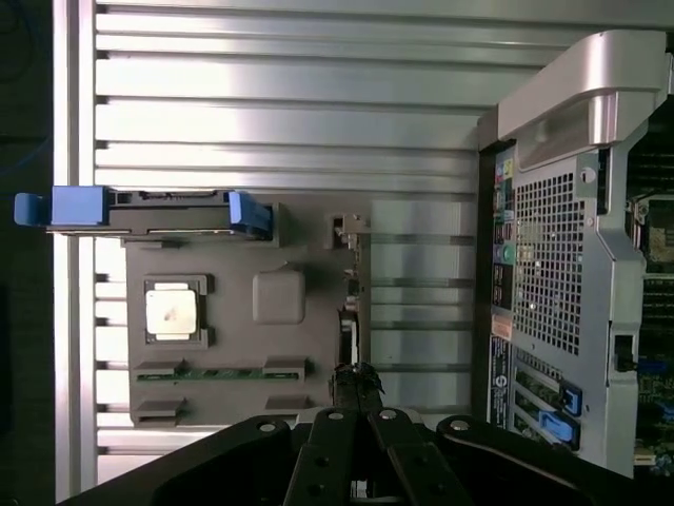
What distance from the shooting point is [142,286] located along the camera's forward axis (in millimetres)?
365

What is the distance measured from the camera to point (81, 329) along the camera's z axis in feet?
1.226

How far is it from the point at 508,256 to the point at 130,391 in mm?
349

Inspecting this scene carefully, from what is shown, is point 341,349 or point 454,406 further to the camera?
point 454,406

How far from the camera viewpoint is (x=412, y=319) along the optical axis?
1.259ft

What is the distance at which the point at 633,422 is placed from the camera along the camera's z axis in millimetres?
219

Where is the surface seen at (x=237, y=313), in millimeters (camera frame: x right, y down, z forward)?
(-88, 50, 372)

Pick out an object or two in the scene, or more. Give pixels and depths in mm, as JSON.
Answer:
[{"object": "gpu", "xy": [350, 308], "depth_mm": 311}]

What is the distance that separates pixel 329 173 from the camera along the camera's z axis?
0.377 m

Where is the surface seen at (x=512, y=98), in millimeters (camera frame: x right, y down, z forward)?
(129, -117, 302)

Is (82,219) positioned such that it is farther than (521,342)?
No

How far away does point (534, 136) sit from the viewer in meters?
0.299

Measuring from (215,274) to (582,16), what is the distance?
40.8cm

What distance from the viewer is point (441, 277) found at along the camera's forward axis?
0.383m

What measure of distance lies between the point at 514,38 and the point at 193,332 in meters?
0.390

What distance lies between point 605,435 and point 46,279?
1430 millimetres

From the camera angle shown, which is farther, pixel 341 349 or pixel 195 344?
pixel 195 344

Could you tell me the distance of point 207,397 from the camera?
14.64 inches
